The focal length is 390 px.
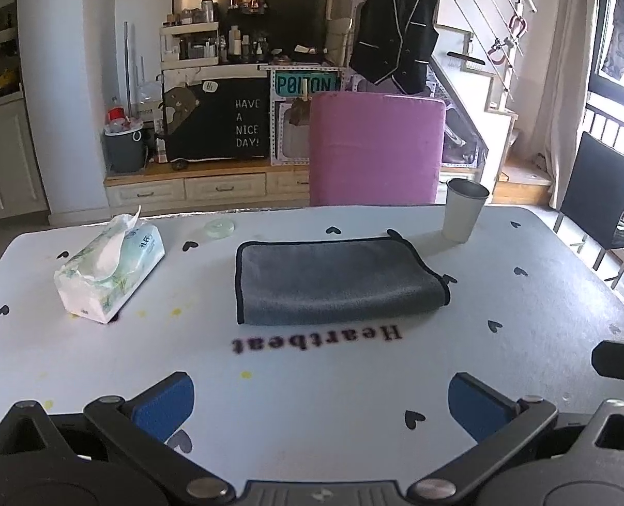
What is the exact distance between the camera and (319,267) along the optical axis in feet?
1.92

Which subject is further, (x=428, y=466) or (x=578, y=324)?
(x=578, y=324)

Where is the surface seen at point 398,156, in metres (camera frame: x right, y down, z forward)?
(0.465, -0.529, 2.010)

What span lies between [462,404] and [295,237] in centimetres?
56.0

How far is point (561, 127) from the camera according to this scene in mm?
2448

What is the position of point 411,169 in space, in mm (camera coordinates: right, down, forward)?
(550, -473, 2066)

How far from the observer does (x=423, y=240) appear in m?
0.69

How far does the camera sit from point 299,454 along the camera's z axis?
34.6 centimetres

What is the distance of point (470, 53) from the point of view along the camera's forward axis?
193.9 cm

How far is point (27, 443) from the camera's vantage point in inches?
2.76

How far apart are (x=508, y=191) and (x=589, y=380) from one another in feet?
8.03

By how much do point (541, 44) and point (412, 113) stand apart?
1613 millimetres

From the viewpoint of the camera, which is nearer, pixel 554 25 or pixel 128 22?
pixel 128 22

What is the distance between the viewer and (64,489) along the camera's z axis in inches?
1.93

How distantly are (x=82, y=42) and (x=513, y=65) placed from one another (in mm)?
2647

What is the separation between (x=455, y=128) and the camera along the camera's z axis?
7.308 ft

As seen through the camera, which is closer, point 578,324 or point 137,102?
point 578,324

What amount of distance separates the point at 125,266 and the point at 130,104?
2149 millimetres

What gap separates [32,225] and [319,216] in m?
2.25

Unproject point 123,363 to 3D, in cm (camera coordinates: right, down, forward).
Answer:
(-23.4, 13.3, 42.3)

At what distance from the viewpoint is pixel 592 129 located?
2314 mm

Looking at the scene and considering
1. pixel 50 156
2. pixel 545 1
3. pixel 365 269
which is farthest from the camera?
pixel 545 1

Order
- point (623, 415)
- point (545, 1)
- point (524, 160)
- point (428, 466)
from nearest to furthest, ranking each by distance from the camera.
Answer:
1. point (623, 415)
2. point (428, 466)
3. point (545, 1)
4. point (524, 160)
